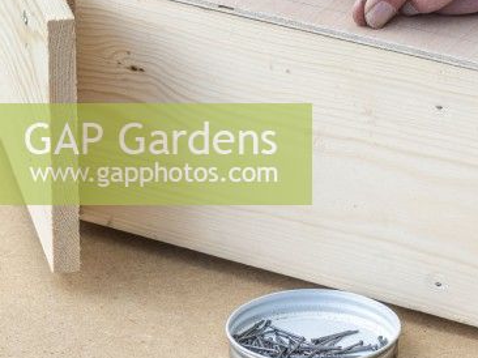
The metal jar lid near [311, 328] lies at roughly 41 inches from the camera.
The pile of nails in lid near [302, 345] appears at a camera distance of 40 inches.
